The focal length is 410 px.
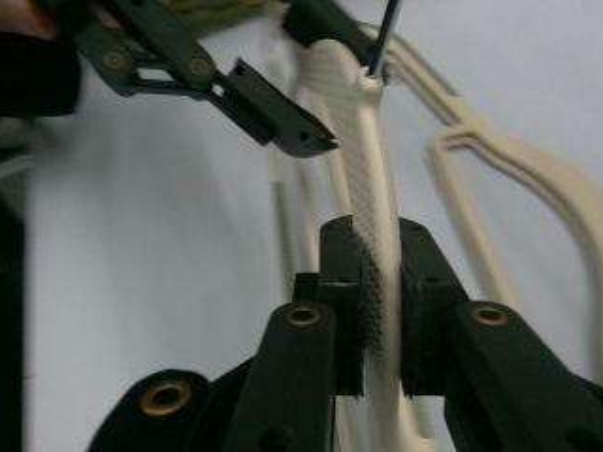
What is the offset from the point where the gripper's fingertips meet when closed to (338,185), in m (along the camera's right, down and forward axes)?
(0.003, -0.029, 0.120)

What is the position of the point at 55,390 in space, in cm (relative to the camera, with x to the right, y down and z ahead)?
(-11.6, 7.8, 20.3)

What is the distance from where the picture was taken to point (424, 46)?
0.282 metres

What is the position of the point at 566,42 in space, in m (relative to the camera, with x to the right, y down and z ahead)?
(0.178, -0.124, 0.259)

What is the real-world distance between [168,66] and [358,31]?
57mm

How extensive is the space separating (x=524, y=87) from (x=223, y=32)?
232 millimetres

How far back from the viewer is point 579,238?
0.616ft

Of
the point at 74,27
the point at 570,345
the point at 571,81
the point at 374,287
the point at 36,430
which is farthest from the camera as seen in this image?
the point at 571,81

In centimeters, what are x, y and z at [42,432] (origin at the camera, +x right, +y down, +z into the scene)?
(-11.6, 9.3, 19.3)

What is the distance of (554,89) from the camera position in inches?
9.44

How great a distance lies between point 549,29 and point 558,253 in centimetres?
17.8

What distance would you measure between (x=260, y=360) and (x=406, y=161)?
193 millimetres

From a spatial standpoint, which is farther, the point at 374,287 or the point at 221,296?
the point at 221,296

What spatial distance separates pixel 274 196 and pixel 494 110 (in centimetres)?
14.3

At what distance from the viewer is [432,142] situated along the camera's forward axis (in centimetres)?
23.0

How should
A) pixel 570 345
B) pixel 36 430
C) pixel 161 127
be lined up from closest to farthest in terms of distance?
pixel 570 345, pixel 36 430, pixel 161 127

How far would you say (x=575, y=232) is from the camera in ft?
0.622

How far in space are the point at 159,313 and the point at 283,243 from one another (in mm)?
72

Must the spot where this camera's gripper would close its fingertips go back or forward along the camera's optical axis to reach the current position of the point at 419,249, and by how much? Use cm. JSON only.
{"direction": "back", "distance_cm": 2.4}

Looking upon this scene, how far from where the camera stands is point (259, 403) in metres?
0.053

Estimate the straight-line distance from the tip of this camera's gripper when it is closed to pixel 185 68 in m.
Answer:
0.075

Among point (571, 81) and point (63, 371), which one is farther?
point (571, 81)

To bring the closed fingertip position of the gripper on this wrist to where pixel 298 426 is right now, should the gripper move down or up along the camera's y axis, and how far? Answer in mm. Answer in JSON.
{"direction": "down", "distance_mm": 18}

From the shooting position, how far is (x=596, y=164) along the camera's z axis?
207mm

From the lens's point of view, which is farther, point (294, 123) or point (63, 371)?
point (63, 371)

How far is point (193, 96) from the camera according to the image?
0.131 metres

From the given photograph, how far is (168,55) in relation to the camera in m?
0.122
